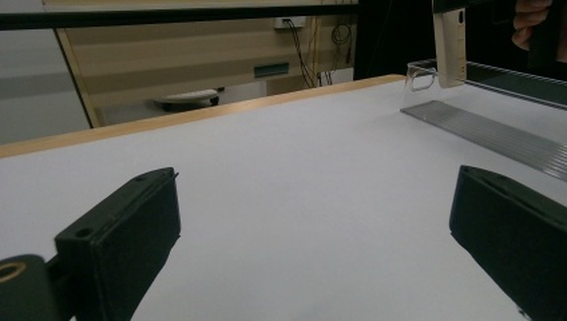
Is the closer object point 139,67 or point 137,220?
point 137,220

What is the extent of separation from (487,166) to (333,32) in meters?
1.530

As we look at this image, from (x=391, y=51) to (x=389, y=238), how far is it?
1325 millimetres

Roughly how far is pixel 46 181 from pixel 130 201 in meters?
0.304

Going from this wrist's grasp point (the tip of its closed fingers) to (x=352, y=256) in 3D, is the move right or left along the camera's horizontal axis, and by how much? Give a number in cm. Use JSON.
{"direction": "right", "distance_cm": 4.1}

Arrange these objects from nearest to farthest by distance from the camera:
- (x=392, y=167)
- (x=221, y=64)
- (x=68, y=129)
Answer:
(x=392, y=167), (x=68, y=129), (x=221, y=64)

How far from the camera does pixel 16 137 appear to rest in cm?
114.0

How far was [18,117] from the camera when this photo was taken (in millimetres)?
1115

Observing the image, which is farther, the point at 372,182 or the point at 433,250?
the point at 372,182

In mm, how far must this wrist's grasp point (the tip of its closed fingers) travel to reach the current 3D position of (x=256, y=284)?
115

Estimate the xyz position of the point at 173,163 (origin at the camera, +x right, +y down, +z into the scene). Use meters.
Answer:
(-0.124, 0.004, 0.323)

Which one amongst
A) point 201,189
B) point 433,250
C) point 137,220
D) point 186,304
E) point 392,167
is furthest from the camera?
point 392,167

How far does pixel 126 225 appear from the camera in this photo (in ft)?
0.210

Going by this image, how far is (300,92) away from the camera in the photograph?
1.965 feet

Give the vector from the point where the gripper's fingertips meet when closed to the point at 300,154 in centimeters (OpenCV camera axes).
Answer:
(1.0, -1.5, 23.1)

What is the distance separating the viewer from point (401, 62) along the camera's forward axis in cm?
131.2

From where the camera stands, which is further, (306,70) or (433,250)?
(306,70)

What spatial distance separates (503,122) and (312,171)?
0.299m

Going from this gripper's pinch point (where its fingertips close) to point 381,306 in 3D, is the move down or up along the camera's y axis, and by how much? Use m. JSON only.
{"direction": "down", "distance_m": 0.084}

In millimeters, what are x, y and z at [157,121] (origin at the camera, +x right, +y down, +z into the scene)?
(-208, -65, 474)

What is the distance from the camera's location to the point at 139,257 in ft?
0.226

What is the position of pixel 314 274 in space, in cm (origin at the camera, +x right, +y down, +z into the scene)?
(2.1, 7.9, 20.1)

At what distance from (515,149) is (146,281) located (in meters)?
0.425

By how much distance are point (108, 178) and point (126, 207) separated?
0.273m

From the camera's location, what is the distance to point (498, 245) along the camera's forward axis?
0.258ft

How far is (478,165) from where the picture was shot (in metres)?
0.326

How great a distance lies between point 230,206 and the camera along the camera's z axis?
0.861 ft
